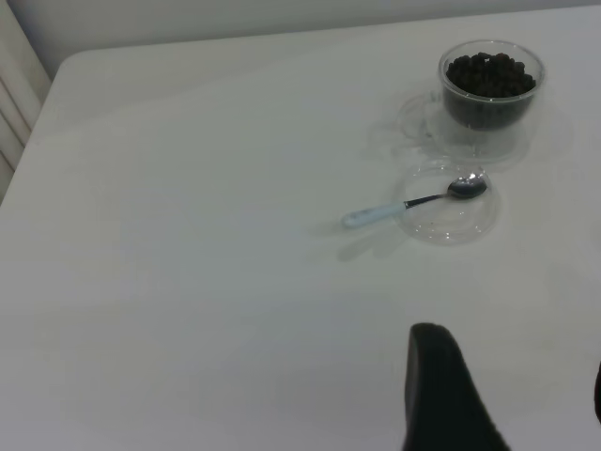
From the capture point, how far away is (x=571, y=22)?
64.7 centimetres

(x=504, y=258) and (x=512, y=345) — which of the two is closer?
(x=512, y=345)

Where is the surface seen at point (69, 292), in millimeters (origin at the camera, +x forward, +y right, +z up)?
(466, -191, -49)

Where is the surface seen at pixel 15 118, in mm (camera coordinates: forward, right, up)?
(589, -296, 115)

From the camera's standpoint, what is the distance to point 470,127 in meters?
0.497

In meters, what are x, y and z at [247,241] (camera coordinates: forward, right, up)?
(0.485, -0.050, -0.007)

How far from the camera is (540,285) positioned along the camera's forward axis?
1.435 ft

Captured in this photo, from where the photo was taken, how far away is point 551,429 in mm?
370

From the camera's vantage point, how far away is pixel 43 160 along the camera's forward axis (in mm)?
569

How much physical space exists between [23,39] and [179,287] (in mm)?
386

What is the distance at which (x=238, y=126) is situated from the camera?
1.899 ft

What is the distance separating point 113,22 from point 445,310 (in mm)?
501

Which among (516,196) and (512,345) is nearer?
(512,345)

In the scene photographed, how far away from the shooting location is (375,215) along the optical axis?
1.606 ft

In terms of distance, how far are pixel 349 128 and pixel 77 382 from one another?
0.330 metres

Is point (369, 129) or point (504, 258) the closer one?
point (504, 258)

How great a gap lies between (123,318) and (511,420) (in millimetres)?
288

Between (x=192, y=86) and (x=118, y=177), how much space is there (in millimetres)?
142

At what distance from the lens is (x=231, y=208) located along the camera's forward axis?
1.675 ft

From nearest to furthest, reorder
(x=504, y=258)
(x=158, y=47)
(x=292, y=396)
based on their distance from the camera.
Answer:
(x=292, y=396) → (x=504, y=258) → (x=158, y=47)

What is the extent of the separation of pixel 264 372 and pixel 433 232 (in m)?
0.181

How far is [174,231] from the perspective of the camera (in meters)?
0.498

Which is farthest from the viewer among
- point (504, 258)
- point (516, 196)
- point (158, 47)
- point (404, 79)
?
point (158, 47)
